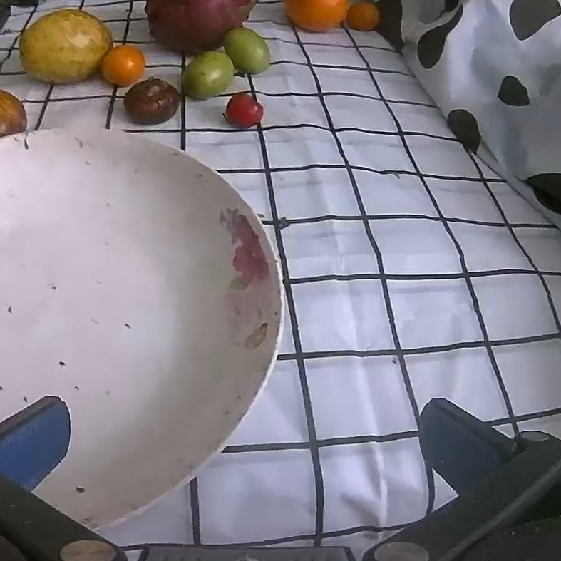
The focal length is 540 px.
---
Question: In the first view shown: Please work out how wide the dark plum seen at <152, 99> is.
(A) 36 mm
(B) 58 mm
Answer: A

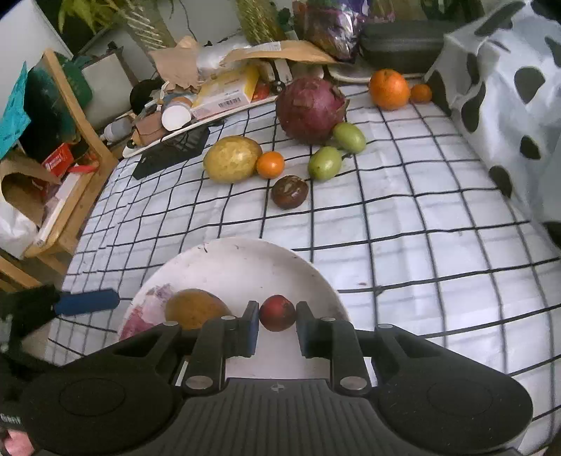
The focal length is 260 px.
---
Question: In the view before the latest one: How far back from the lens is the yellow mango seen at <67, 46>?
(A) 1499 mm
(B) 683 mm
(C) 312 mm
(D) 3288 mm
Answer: C

